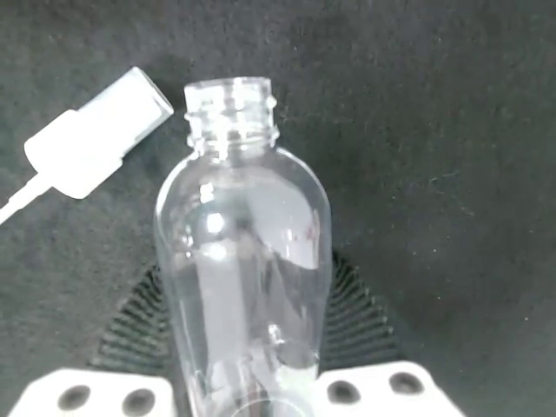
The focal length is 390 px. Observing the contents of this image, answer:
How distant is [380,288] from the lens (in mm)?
153

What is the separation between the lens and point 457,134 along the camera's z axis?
0.460ft

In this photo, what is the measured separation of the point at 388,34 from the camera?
0.430 feet

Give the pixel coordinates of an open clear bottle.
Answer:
(239,234)

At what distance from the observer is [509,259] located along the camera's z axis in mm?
154

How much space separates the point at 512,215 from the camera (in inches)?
5.88

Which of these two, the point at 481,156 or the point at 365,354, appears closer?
the point at 365,354

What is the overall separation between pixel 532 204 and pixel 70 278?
174 mm

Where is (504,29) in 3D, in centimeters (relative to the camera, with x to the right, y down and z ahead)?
(7.4, -6.1, 13.4)

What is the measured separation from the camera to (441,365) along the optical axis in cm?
16.4

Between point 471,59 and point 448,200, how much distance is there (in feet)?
0.162

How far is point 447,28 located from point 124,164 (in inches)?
4.66

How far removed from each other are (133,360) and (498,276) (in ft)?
0.448

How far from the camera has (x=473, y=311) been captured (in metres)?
0.159

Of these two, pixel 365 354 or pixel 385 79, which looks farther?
pixel 385 79

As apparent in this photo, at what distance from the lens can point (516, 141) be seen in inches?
5.62

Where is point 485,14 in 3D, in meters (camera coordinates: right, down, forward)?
(0.067, -0.066, 0.132)
